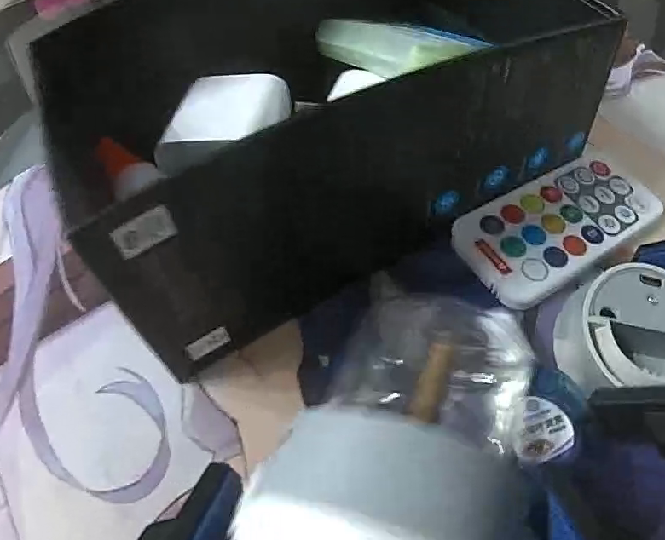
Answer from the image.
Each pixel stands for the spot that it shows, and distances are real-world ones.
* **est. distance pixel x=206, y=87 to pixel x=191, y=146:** 3.4 cm.
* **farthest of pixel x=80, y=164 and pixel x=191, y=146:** Pixel x=191, y=146.
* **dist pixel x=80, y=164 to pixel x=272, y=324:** 8.0 cm.
